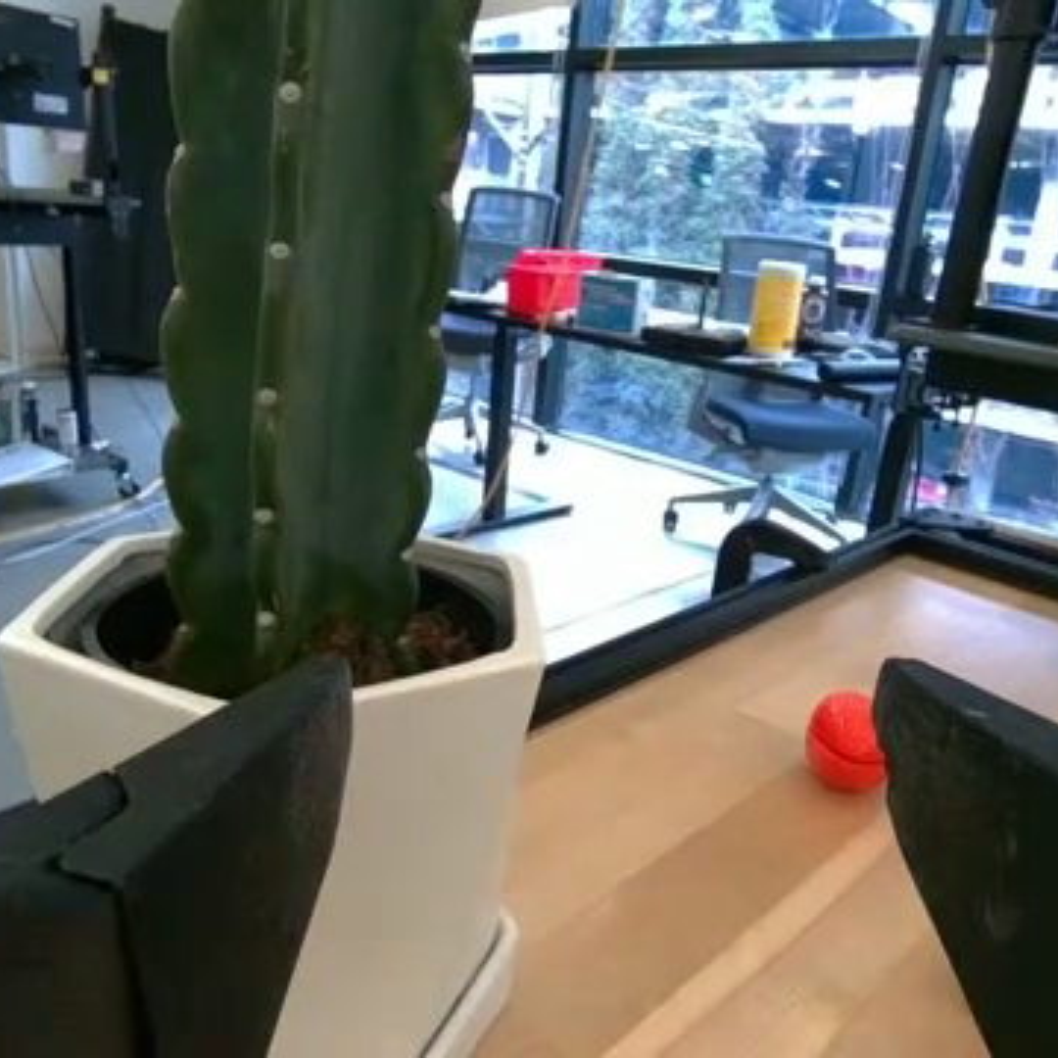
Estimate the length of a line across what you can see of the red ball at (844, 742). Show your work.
Physical size ~ 4.5 cm
Edge pixels: (844, 692), (844, 792)
Apparent size = 792 - 692 = 100 px
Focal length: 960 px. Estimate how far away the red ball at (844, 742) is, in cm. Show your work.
Distance from the camera = focal length * physical size / apparent size = 960 * 4.5 / 100 = 43.2 cm
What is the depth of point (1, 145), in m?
3.467
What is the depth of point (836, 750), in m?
0.430
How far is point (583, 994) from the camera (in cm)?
31.0
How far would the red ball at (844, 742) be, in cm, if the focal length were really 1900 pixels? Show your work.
Distance from the camera = focal length * physical size / apparent size = 1900 * 4.5 / 100 = 85.5 cm
